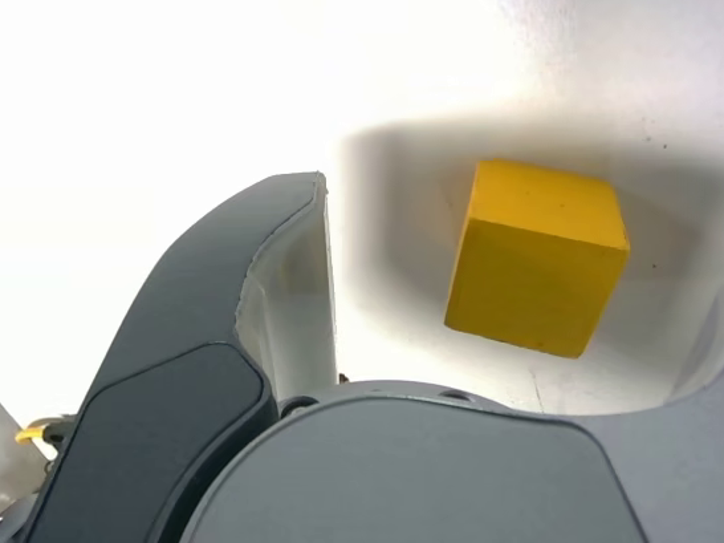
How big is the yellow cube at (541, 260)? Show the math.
Real size ≈ 5.4 cm
Edges: (522, 345), (561, 172)
Size in the image = √((561 − 522)² + (345 − 172)²) = 177 px
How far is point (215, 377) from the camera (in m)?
0.07
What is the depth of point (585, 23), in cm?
13.8
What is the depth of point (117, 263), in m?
0.26
